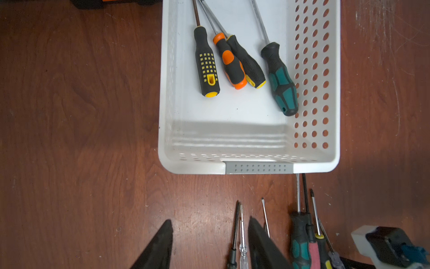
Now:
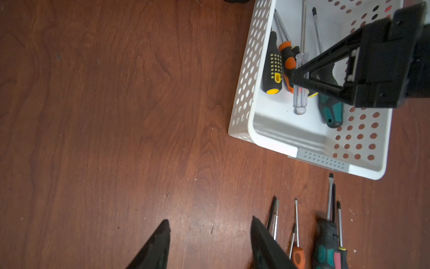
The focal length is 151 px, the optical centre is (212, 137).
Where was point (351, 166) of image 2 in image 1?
[295, 166]
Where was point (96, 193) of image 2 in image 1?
[43, 245]
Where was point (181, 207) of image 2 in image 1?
[136, 236]
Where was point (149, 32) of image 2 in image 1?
[60, 64]
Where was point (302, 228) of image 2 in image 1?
[274, 226]
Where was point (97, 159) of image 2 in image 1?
[36, 211]
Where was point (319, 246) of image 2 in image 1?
[293, 241]
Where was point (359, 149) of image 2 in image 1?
[314, 136]
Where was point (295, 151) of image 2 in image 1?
[223, 168]
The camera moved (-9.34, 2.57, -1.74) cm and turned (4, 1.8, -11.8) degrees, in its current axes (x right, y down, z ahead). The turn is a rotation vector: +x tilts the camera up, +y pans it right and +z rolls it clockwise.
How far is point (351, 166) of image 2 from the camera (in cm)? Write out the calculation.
Match in image 1: (295, 166)
Lens distortion: small
Without the rotation = (295, 166) rotated by (-4, -1.8, 11.8) degrees = (282, 193)
Parallax in x = 282 - 351 = -69 px
Pixels from centre = 282 - 212 = 70 px
Depth = (focal length · move right - pixels from centre · move ahead) / parallax = (151 · (-9.34) - 70 · (-1.74)) / (-69) = (-1410.34 - (-121.8)) / (-69) = -1288.54 / (-69) = 18.7 cm
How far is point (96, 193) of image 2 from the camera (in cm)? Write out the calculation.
Match in image 1: (43, 245)
Lens distortion: small, but non-square pixels can throw off triangulation
Estimated depth ≈ 19.0 cm
